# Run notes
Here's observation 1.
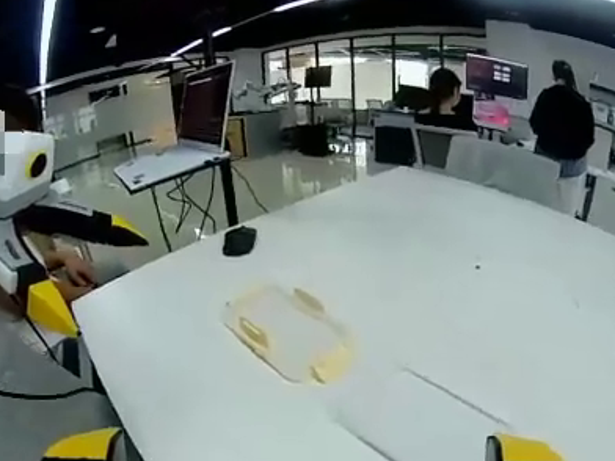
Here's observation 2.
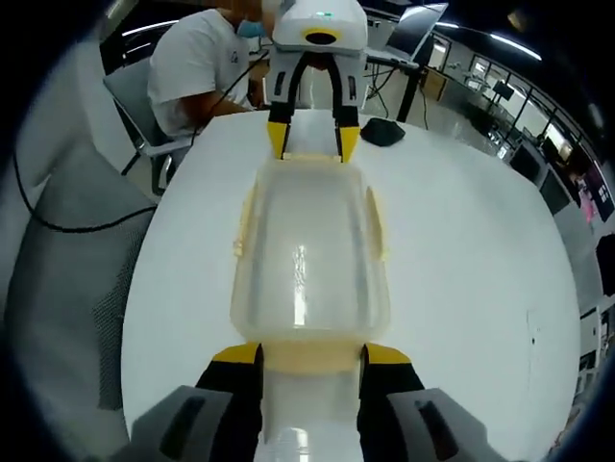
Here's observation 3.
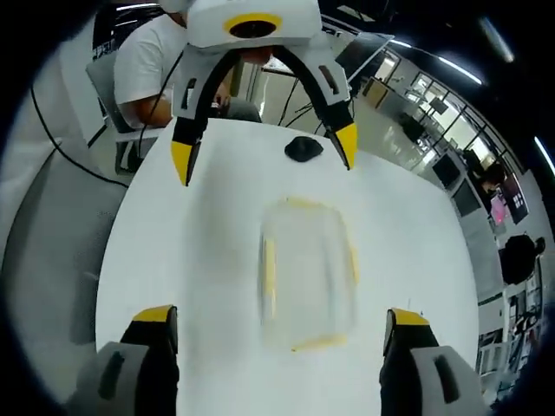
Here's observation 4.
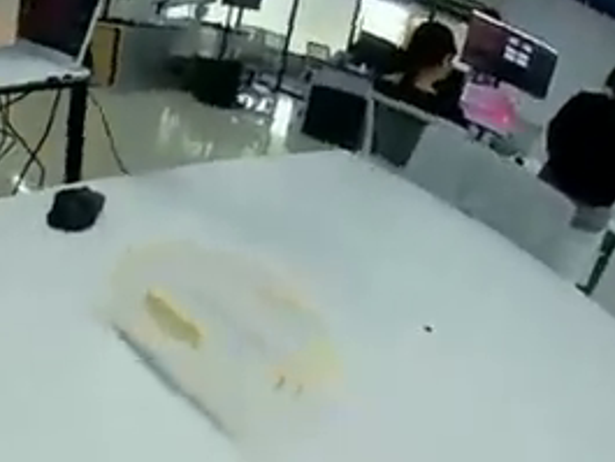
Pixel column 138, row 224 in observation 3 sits 235 millimeters from the camera.
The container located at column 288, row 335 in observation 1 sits 415 millimeters from the camera.
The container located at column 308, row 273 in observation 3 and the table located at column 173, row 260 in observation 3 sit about 203 millimeters from each other.
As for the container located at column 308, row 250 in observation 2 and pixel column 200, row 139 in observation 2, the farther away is pixel column 200, row 139 in observation 2.
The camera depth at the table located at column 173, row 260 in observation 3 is 229 millimeters.
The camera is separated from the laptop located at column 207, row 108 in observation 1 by 843 millimeters.
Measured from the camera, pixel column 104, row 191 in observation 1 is 3876 millimeters away.
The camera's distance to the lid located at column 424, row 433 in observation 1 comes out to 268 millimeters.
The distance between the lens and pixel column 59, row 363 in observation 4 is 349 millimeters.
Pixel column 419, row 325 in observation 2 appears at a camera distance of 173 millimeters.
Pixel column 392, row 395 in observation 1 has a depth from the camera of 316 millimeters.
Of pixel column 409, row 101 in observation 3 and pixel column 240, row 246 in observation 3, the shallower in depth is pixel column 240, row 246 in observation 3.
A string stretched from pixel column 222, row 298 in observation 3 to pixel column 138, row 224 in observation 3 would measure 183 millimeters.
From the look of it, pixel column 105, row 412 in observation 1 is 288 millimeters from the camera.
